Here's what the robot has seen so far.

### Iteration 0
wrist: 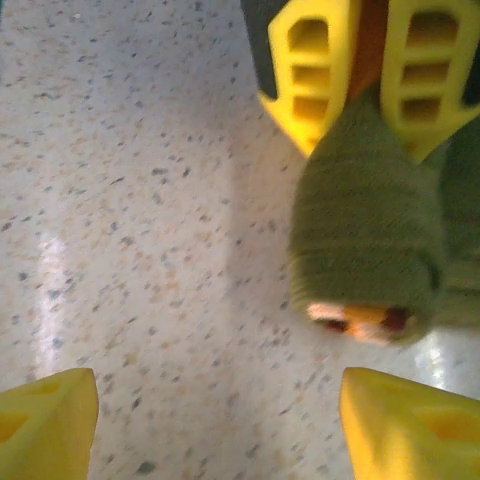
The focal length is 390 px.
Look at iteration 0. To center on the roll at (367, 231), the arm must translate right.

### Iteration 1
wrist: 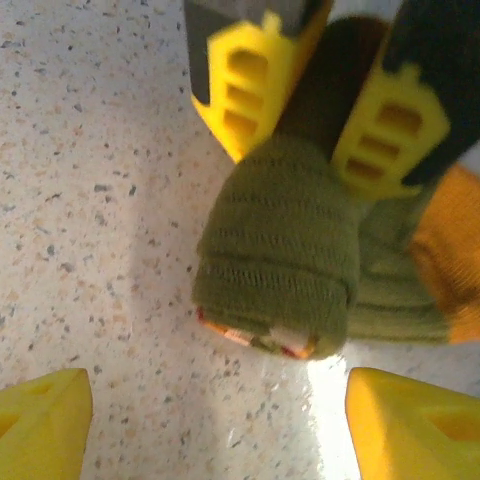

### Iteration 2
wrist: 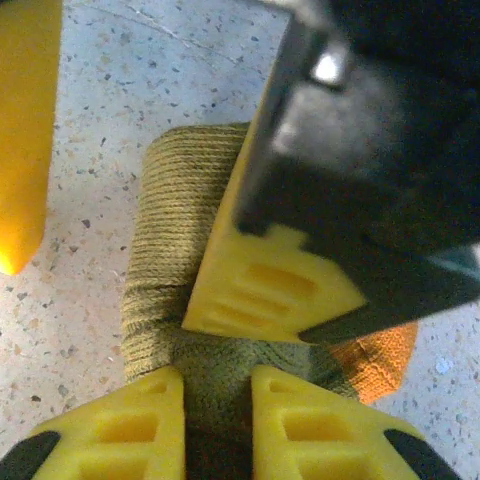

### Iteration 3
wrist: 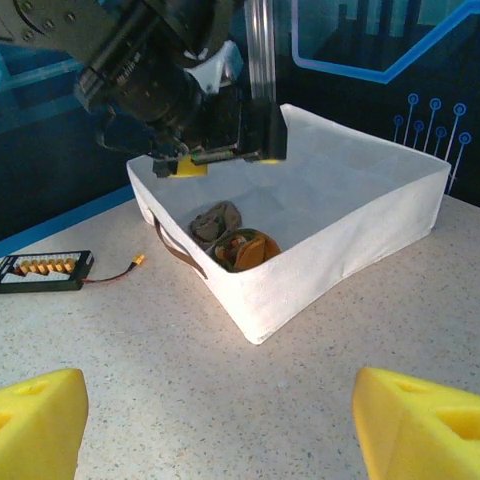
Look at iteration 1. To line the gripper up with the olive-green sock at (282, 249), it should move 0.6 inches to the right and 1.0 inches up.
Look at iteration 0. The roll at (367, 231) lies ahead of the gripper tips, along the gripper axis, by 0.6 inches.
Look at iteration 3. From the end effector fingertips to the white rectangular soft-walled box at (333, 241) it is 14.0 inches.
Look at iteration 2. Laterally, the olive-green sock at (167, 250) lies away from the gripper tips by 0.5 inches to the left.
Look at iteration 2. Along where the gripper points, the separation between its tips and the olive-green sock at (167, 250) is 0.8 inches.
